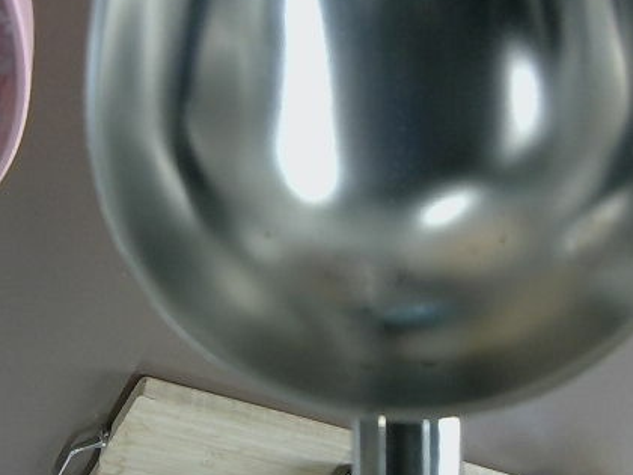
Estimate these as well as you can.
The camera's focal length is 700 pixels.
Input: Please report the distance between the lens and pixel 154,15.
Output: The camera is 11.4 centimetres from pixel 154,15.
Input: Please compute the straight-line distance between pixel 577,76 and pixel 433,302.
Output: It comes to 4.7 centimetres.
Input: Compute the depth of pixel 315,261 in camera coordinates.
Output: 11.1 centimetres, roughly.
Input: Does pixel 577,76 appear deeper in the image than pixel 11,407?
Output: no
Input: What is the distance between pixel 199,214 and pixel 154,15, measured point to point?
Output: Looks like 3.3 centimetres.
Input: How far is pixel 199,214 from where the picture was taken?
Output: Somewhere near 11.2 centimetres.
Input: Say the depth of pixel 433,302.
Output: Roughly 11.0 centimetres.
